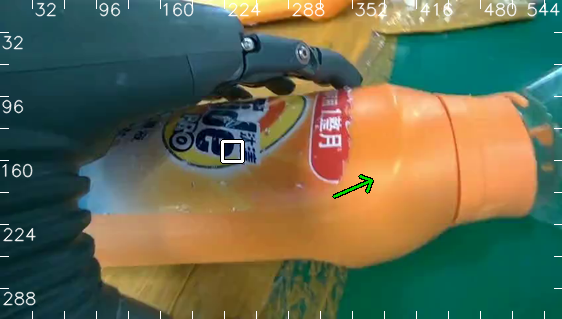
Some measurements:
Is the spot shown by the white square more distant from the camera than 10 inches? no
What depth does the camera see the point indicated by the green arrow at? Estimated at 5.5 inches.
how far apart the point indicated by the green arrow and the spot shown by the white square I get 2.9 inches.
